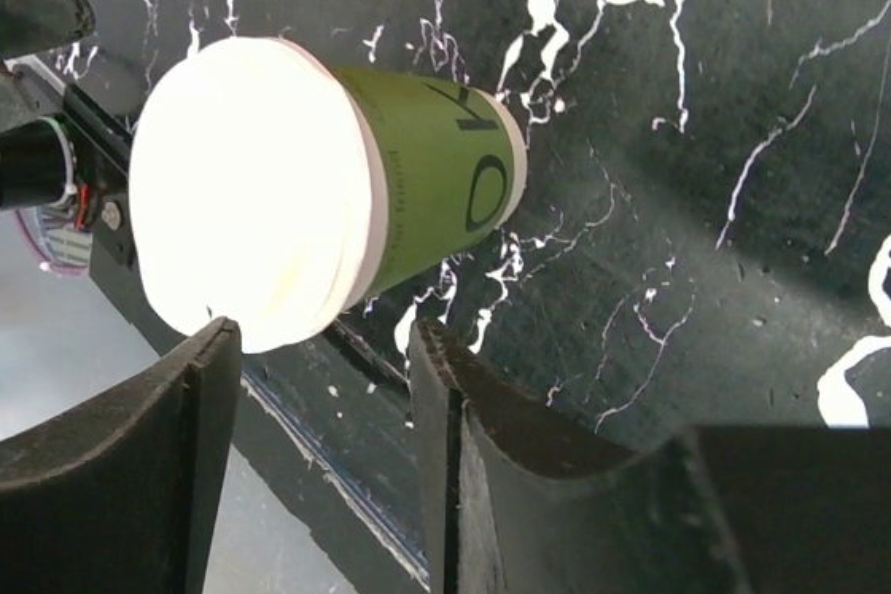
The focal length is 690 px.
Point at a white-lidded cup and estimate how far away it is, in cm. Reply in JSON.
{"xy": [323, 175], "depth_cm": 17.1}
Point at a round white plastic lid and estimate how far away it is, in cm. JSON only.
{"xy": [249, 163], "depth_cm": 17.9}
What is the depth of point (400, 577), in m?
0.35
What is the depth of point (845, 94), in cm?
18.9
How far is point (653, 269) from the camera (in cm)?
23.5
